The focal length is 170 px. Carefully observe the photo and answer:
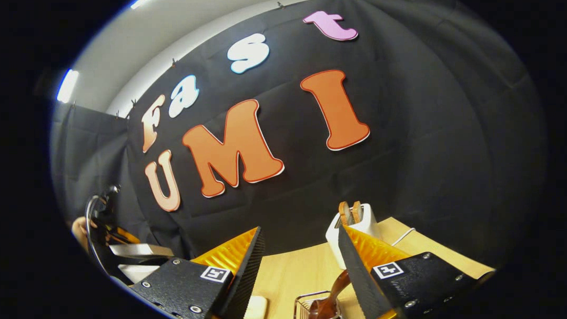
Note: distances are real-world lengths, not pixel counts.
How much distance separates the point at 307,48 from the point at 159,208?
118.6 centimetres

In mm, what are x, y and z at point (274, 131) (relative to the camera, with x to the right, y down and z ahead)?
(-31, -109, 580)

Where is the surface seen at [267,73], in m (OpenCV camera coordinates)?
(-0.069, -0.378, 0.582)

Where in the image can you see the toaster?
(335,235)

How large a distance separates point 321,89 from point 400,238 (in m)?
0.652

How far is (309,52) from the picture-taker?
1.796 ft

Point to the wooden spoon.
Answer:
[334, 294]

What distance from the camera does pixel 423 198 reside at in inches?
19.02

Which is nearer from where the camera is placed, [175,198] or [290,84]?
[290,84]

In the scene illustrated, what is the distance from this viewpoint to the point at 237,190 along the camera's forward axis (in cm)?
62.1

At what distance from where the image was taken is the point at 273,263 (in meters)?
0.568

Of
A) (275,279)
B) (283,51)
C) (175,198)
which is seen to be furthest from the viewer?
(175,198)

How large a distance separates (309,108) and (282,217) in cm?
46.7

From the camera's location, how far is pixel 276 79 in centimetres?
57.4

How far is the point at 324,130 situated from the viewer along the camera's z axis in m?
0.556

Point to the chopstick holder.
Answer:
(320, 312)

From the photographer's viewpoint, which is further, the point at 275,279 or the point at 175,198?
the point at 175,198

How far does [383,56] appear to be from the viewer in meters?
0.478

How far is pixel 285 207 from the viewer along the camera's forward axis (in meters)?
0.605

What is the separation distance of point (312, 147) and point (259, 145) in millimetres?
187
